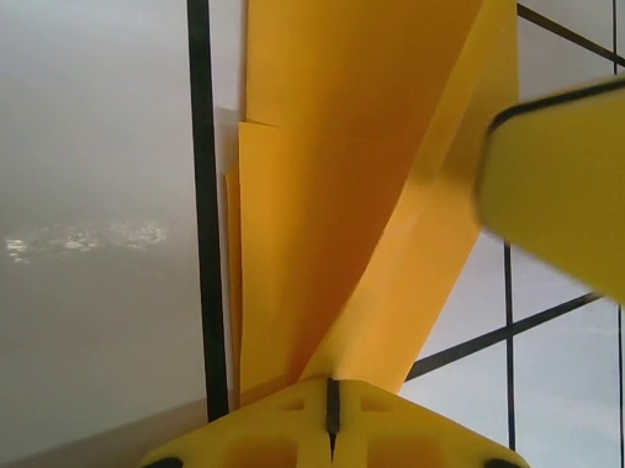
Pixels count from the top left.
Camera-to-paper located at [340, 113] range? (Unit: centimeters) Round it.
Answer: 10
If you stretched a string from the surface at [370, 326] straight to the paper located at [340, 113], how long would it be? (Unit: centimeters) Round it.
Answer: 4
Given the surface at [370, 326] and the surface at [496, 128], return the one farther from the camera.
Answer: surface at [370, 326]
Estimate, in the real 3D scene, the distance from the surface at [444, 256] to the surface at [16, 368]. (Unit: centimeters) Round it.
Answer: 9
